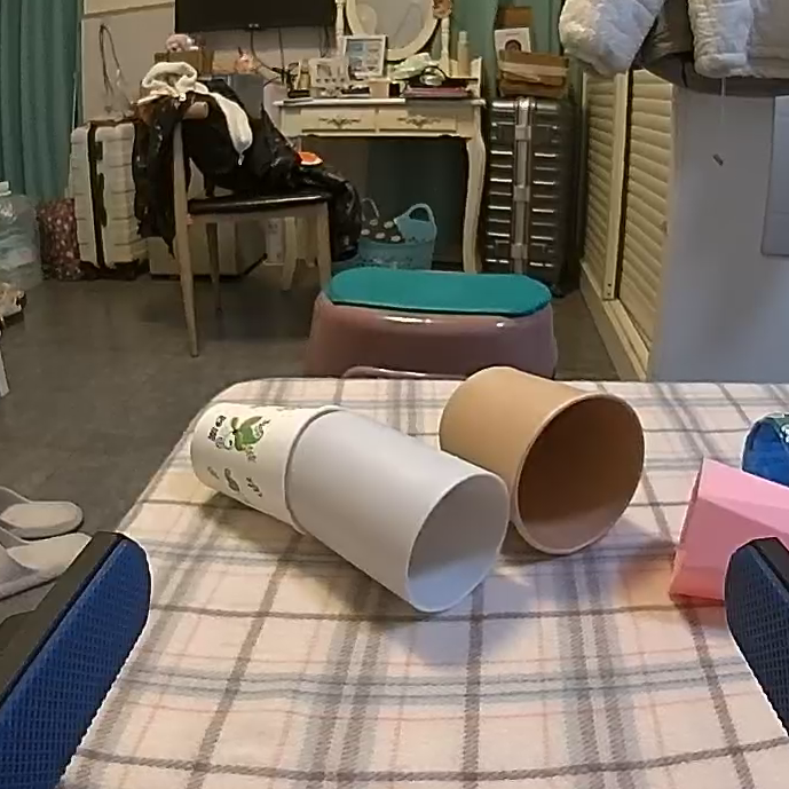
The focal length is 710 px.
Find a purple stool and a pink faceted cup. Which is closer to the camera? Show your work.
Purple stool: pixel (434, 323), depth ≈ 88.6 cm
Pink faceted cup: pixel (742, 506), depth ≈ 29.8 cm
Comparison: 29.8 < 88.6
Closer to the camera: pink faceted cup
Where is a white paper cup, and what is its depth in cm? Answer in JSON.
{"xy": [354, 503], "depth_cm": 31.8}
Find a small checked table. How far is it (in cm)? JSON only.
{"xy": [463, 726], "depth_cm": 25.2}
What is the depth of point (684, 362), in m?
1.409
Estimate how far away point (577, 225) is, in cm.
260.5
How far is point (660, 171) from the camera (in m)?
1.479
